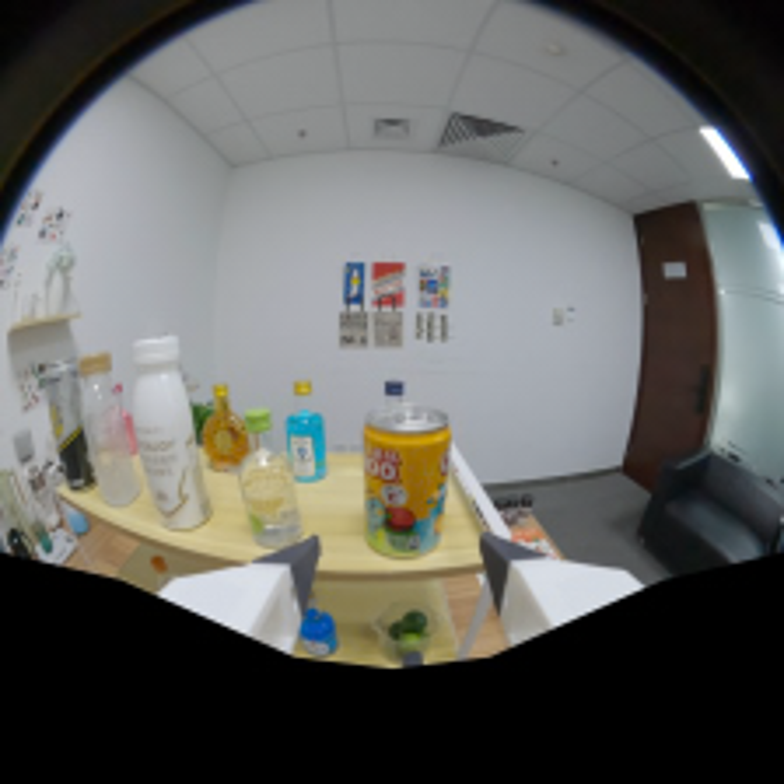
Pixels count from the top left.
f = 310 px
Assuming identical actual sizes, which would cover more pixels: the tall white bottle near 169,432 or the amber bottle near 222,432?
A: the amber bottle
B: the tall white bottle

B

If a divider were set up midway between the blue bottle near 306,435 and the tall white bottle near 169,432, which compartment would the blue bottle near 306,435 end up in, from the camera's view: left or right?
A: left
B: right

B

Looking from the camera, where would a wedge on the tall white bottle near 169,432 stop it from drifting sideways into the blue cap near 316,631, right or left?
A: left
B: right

B

